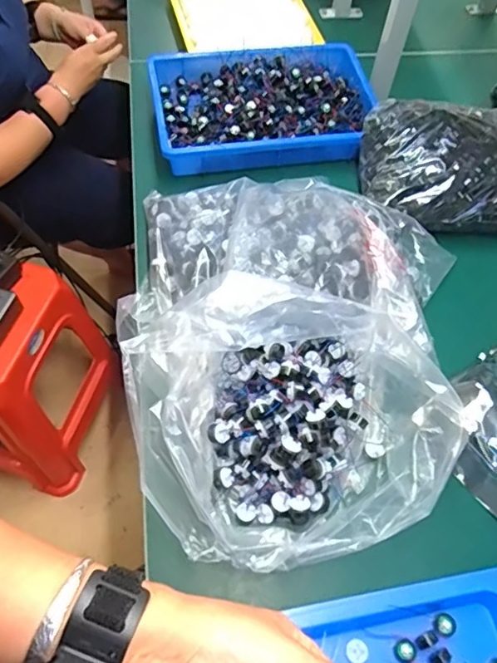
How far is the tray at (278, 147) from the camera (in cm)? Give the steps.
Edges: (154, 118), (374, 96)
Actual size ≈ 37.7 cm
Size in the image = √((374 − 154)² + (118 − 96)²) = 221 px
Focal length ≈ 530 px
Depth = focal length × actual size / size in the image = 530 × 37.7 / 221 = 90.4 cm
